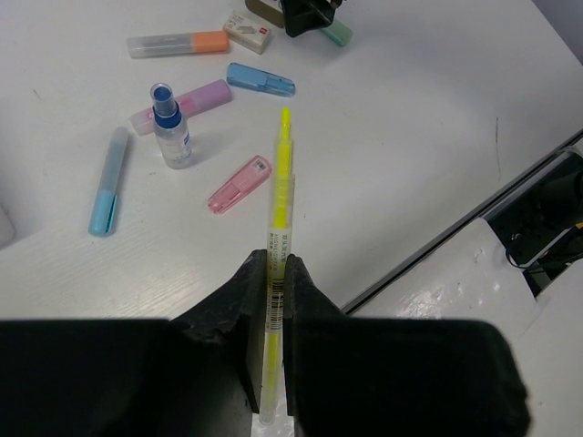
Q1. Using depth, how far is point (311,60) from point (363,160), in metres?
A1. It's about 0.152 metres.

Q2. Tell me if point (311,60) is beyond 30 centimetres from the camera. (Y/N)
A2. Y

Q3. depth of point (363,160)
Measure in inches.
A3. Around 17.8 inches.

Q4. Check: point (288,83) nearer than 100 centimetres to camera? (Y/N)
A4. Y

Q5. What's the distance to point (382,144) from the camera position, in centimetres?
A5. Somewhere near 46.3 centimetres.

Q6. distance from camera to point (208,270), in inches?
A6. 15.1 inches or so.

